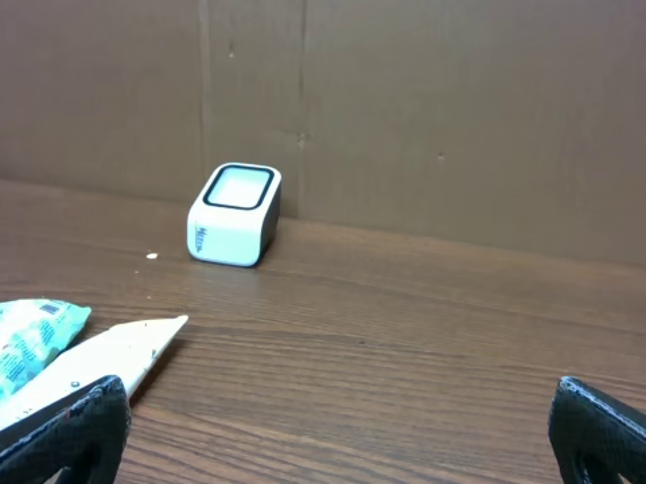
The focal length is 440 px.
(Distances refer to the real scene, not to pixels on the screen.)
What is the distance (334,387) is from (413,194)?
0.34 m

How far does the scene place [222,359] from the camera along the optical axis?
0.38 meters

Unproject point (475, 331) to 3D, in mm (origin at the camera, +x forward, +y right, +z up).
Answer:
(430, 153, -89)

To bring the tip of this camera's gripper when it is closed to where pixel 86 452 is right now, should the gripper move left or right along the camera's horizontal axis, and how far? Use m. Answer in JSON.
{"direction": "left", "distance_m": 0.047}

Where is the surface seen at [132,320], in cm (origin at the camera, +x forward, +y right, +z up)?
(41.7, -17.9, -7.4)

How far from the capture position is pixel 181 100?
63.4 centimetres

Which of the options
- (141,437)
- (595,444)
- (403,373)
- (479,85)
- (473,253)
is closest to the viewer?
(595,444)

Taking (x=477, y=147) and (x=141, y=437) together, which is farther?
(x=477, y=147)

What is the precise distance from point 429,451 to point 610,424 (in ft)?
0.84

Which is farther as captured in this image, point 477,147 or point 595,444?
point 477,147

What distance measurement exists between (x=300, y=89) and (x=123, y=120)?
284 mm

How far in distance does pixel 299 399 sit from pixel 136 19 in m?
0.56

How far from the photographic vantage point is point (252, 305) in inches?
17.76

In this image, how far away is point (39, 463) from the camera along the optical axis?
69mm

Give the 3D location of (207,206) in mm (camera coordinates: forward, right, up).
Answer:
(515, -134, 42)

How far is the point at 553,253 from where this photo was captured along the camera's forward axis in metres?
0.60

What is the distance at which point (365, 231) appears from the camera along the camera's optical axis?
635 millimetres

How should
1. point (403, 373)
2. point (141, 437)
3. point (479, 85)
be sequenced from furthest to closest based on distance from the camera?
point (479, 85) → point (403, 373) → point (141, 437)

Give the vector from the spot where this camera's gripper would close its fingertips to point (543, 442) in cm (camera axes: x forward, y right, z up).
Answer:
(21.7, 15.8, -11.2)

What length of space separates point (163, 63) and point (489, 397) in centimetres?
58.7

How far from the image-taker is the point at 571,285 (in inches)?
20.59

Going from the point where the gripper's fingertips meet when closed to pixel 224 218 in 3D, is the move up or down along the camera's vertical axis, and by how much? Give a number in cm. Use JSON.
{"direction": "up", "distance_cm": 6.1}

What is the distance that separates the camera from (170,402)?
330mm

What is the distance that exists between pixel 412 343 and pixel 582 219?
0.34 m

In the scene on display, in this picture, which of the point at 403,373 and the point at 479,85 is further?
the point at 479,85

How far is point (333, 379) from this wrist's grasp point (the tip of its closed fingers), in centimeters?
27.7

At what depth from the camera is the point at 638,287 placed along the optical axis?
20.81 inches
